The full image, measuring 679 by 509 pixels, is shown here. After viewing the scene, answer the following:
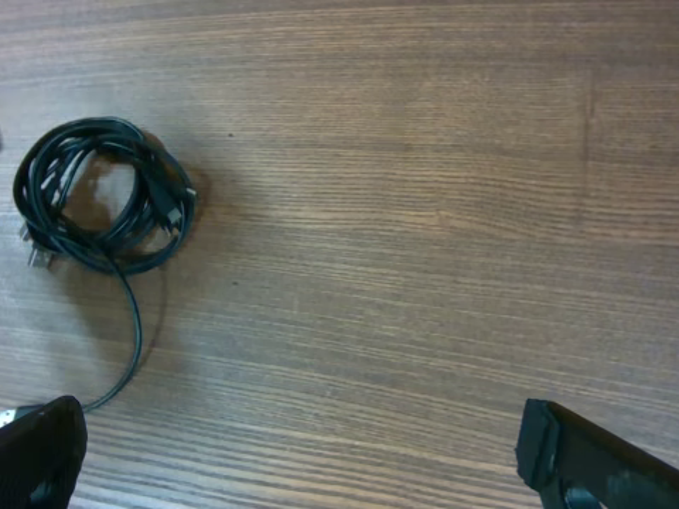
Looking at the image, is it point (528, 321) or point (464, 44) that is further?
point (464, 44)

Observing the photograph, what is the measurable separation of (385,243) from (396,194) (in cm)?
3.0

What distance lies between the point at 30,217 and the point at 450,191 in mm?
256

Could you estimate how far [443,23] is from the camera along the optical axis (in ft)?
0.95

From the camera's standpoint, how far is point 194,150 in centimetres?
30.0

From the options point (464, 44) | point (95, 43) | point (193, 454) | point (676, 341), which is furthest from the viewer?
point (95, 43)

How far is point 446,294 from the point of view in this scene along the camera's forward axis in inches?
10.11

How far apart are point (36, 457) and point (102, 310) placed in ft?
0.78

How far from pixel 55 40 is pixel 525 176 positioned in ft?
1.16

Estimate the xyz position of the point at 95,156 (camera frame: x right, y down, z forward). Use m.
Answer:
(-0.172, -0.069, 0.311)

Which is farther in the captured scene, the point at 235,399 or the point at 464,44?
the point at 464,44

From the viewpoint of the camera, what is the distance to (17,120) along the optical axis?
1.081 feet

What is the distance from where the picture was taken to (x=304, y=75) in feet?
0.98

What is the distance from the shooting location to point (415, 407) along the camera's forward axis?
248mm

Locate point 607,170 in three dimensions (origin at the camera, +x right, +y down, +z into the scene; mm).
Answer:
(145, -46, 257)

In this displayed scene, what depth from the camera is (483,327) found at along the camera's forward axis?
0.25 m

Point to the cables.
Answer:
[103,200]

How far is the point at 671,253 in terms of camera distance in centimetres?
24.4
